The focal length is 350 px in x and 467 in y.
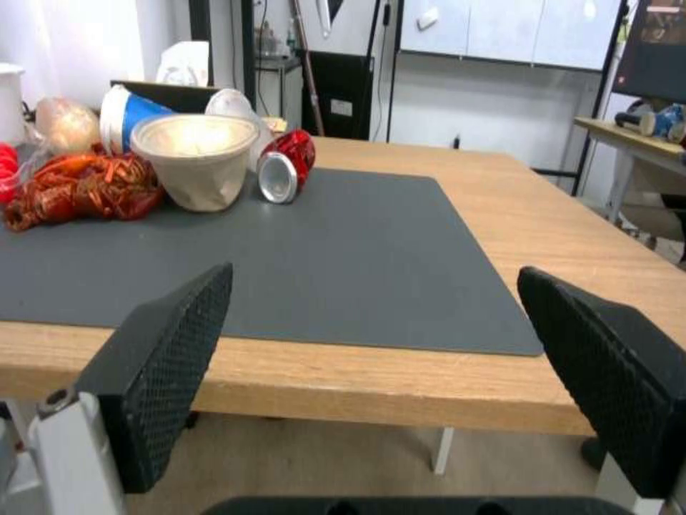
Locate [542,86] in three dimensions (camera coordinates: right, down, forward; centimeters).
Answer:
(162.5, -108.9, 281.9)

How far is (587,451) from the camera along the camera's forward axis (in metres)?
1.186

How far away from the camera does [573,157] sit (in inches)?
117.60

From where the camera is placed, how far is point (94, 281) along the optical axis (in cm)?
30.8

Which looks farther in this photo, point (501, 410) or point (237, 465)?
point (237, 465)

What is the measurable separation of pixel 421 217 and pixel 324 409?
0.299 m

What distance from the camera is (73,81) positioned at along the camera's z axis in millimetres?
779

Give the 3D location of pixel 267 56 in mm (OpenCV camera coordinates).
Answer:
(-408, -837, 1864)

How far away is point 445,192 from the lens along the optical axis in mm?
576

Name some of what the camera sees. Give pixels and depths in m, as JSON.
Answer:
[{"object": "mat", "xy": [372, 264], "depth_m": 0.367}]

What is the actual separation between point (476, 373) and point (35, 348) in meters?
0.312

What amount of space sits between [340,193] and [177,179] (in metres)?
0.229

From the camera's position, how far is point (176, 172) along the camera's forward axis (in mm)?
386

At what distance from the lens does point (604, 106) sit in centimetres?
256.7

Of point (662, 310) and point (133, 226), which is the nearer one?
point (662, 310)

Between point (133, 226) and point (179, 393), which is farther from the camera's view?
point (133, 226)

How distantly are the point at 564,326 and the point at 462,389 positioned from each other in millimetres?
152

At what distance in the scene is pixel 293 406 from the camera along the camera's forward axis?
0.235m
